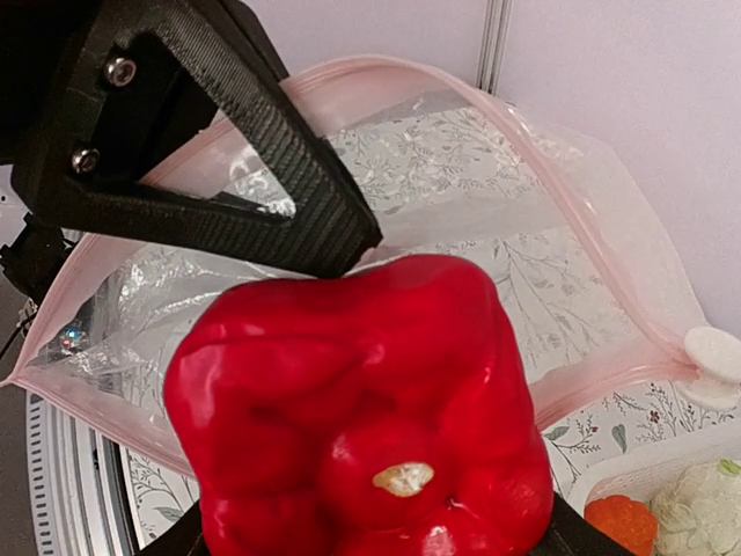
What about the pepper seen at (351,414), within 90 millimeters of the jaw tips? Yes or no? yes
